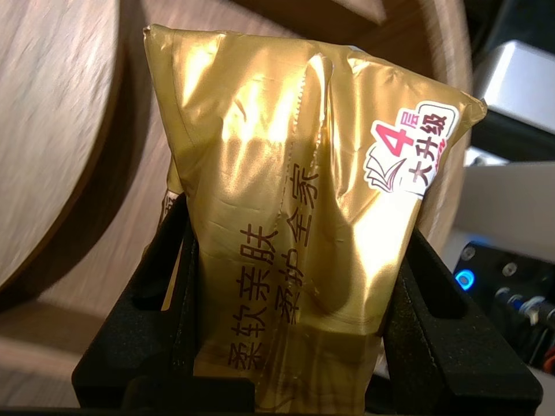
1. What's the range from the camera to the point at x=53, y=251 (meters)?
Roughly 0.262 meters
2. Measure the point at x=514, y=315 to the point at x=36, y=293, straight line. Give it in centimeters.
Roughly 39.2 centimeters
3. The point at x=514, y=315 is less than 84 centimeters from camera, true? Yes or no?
Yes
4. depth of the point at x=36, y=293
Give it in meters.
Roughly 0.264 meters
